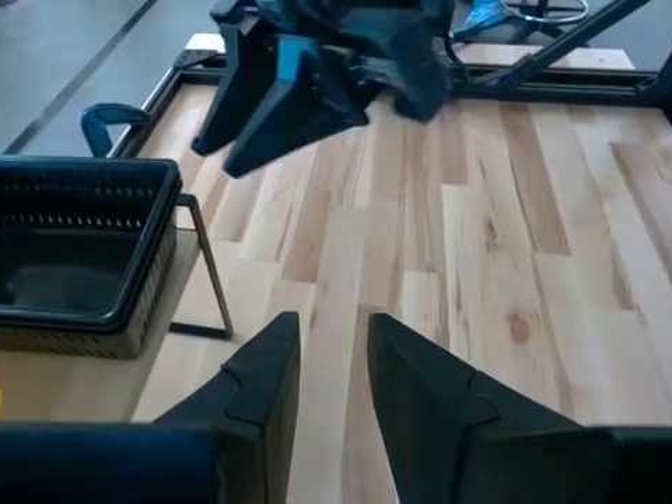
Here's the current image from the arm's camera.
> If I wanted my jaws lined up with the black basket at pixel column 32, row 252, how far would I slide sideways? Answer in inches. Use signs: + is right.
-7.6
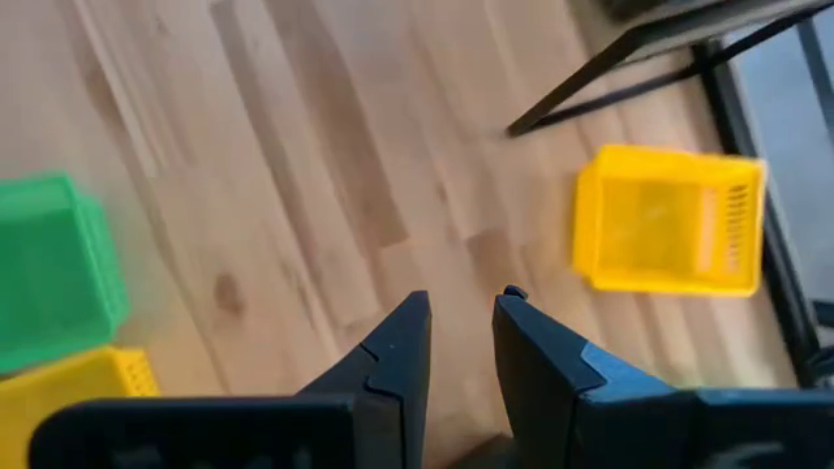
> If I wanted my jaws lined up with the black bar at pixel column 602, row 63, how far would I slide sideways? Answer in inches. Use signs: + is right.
+3.3
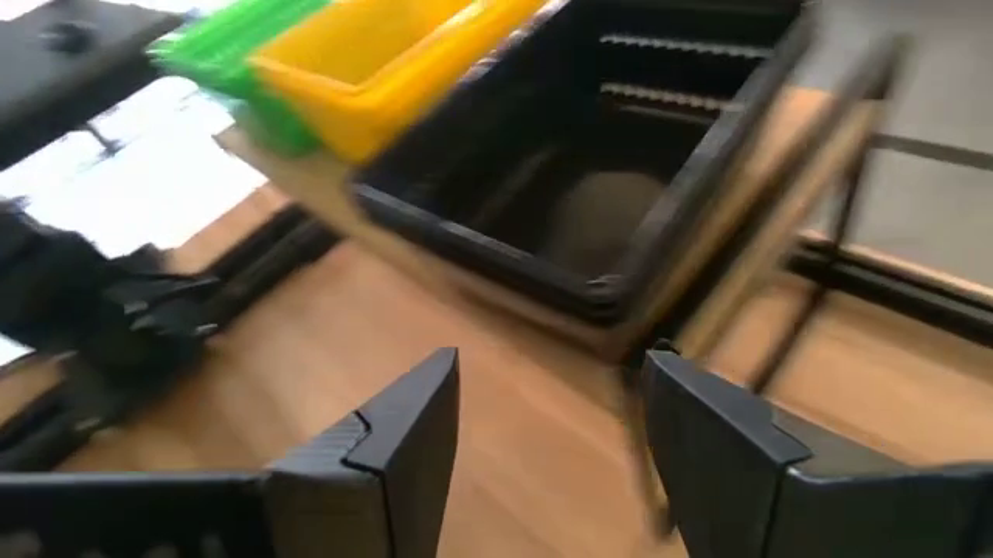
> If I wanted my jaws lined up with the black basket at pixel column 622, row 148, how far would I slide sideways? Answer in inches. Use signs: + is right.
+1.8
